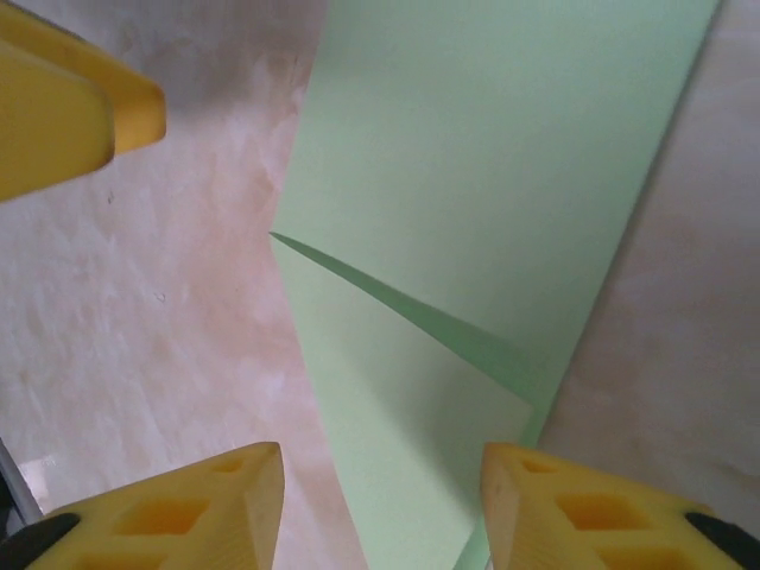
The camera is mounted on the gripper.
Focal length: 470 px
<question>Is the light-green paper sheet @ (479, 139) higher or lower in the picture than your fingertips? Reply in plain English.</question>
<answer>The light-green paper sheet @ (479, 139) is higher in the picture.</answer>
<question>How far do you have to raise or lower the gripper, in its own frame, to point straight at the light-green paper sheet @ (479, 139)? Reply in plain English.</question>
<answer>The gripper's vertical error to the light-green paper sheet @ (479, 139), expressed in its own frame, is 56 mm up.</answer>
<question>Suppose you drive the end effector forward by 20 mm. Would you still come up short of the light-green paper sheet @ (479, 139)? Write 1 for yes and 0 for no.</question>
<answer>1</answer>
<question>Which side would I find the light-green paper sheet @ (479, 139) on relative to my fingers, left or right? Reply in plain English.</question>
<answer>The side of the gripper that the light-green paper sheet @ (479, 139) is on is the right.</answer>
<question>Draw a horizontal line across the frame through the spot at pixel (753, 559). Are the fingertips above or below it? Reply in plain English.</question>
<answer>In the frame, the fingertips are above the spot at pixel (753, 559).</answer>
